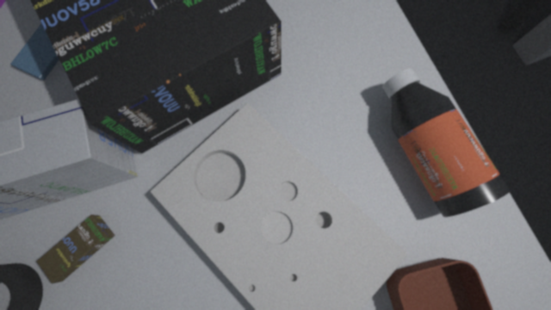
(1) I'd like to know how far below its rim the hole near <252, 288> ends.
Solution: 4 mm
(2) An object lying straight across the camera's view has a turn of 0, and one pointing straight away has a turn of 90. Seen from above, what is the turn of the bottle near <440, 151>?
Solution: 66 deg
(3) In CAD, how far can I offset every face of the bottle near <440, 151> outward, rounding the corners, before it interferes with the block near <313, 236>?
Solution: 44 mm
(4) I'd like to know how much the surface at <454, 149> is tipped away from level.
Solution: 14 deg
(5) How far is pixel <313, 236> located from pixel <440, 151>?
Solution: 124 mm
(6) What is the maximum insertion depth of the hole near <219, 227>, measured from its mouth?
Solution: 15 mm
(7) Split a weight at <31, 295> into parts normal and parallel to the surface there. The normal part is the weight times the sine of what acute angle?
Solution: 0 deg
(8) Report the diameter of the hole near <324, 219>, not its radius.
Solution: 14 mm
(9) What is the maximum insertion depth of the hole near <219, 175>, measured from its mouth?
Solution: 10 mm
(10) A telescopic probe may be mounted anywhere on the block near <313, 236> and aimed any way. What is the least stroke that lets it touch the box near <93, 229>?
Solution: 52 mm
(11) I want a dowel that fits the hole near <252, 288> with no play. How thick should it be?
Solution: 6 mm
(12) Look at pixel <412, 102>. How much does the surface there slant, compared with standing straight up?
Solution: 50 deg
